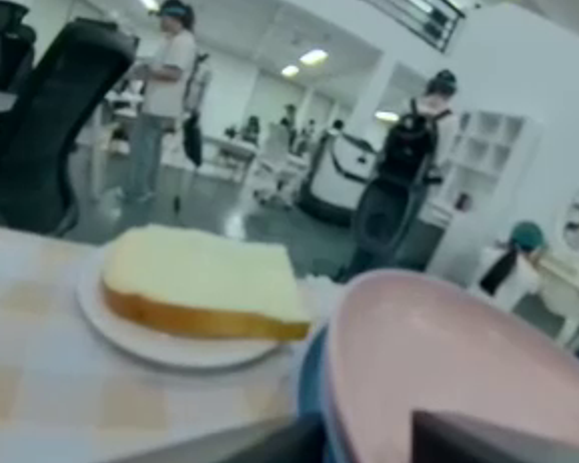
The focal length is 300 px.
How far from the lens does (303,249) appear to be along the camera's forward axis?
99.70 inches

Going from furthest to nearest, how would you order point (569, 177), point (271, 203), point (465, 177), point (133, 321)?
point (271, 203)
point (465, 177)
point (569, 177)
point (133, 321)

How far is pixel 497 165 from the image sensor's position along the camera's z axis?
2450mm

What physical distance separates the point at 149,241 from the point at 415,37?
460.0 centimetres

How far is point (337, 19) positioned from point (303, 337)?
4.195 metres

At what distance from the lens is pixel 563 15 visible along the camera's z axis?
11.995 ft

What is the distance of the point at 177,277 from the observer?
0.624 feet

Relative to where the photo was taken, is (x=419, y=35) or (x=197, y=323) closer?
(x=197, y=323)

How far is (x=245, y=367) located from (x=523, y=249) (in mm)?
1766

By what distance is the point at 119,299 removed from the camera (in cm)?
16.7

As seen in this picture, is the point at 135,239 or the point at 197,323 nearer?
the point at 197,323

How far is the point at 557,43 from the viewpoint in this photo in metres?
2.084

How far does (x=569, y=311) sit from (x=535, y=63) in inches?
104.47

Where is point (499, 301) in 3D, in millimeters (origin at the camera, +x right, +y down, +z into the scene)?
(1129, 370, 1342)

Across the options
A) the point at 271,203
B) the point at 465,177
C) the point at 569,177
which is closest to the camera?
the point at 569,177

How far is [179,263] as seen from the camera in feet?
0.674

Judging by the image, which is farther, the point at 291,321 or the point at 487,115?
the point at 487,115

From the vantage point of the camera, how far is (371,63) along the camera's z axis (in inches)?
166.43

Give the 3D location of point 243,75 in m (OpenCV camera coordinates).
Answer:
(-0.996, -3.101, 5.885)

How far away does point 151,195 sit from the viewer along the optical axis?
2.509m

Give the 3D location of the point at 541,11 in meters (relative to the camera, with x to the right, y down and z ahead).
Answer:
(4.186, -4.221, 3.636)

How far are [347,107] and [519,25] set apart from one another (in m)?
3.431

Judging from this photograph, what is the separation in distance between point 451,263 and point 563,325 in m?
1.254
